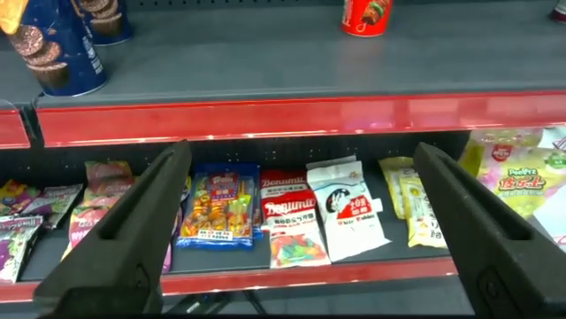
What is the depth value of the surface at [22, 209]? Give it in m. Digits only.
0.694
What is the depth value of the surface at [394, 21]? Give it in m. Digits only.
0.461
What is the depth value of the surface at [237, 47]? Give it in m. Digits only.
0.398
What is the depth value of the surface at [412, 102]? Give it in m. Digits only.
0.310
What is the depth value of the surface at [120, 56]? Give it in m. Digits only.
0.381
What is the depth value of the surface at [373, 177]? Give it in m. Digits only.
0.760
